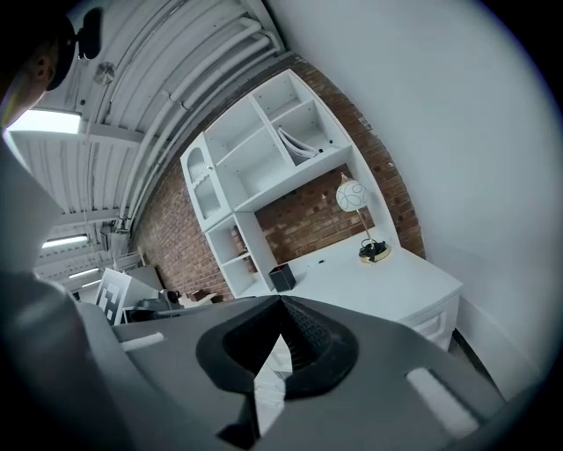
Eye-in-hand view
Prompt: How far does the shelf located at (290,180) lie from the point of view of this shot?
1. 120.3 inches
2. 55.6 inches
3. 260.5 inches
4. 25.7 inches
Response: 4. 25.7 inches

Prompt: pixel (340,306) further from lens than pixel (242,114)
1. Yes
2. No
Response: 2. No

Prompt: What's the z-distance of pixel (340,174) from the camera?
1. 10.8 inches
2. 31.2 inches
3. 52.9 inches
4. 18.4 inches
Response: 2. 31.2 inches

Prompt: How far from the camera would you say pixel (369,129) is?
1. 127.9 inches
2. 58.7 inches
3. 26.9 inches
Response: 3. 26.9 inches

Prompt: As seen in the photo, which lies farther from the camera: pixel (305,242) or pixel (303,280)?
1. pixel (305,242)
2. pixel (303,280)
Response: 1. pixel (305,242)

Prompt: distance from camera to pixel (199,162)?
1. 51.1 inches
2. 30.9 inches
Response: 2. 30.9 inches

